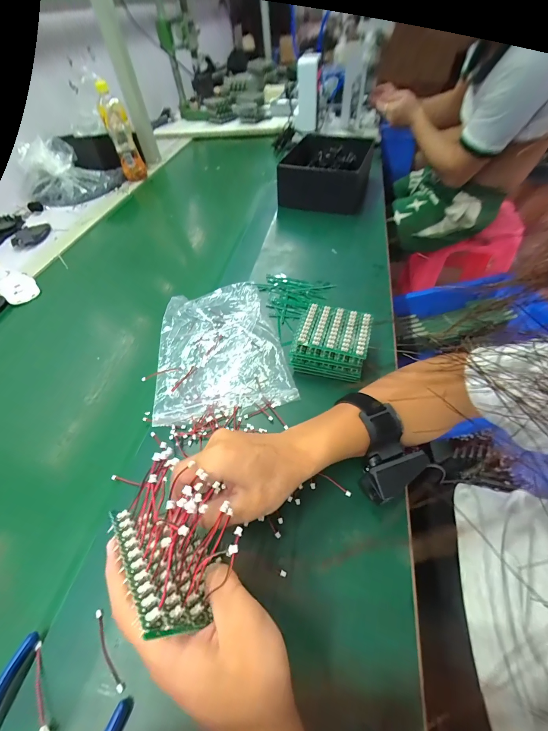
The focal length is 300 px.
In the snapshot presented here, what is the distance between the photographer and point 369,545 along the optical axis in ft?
0.900

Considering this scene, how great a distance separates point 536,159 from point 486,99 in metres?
0.315

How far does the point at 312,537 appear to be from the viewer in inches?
11.10

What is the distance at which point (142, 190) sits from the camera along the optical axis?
94.2 cm

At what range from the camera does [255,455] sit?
0.780ft

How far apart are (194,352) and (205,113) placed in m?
1.338

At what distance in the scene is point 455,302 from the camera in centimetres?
87.0

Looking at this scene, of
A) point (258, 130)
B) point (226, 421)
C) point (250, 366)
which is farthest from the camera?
point (258, 130)

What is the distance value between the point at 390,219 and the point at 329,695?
4.031ft

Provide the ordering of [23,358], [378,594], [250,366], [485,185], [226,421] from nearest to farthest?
[378,594]
[226,421]
[250,366]
[23,358]
[485,185]

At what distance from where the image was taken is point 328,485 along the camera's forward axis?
30.9 centimetres

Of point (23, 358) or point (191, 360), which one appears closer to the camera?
point (191, 360)

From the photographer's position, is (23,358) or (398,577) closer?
(398,577)

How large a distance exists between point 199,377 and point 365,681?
32.7 cm

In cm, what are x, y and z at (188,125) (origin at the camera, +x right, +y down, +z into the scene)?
(-36.3, -102.4, 127.4)

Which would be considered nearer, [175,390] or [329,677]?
[329,677]

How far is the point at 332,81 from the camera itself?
1.085m

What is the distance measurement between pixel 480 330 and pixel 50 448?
101.4cm

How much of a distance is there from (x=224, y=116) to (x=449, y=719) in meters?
1.669

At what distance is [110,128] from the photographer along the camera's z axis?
0.835 m

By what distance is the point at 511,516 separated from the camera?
410 mm

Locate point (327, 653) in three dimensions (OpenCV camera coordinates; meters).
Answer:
(0.041, 0.221, 0.229)

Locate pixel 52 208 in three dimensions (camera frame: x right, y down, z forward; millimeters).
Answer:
(-615, -437, 830)
